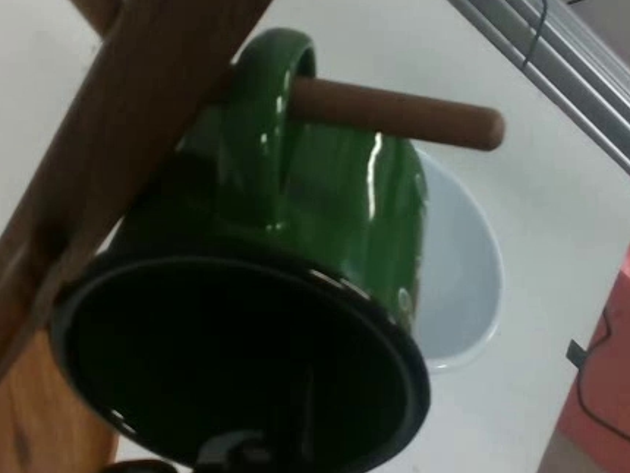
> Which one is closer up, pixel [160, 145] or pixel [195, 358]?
The closer one is pixel [160, 145].
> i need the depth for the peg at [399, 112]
Somewhere near 0.184 m.
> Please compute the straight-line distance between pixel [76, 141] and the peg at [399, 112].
Looks like 0.074 m.
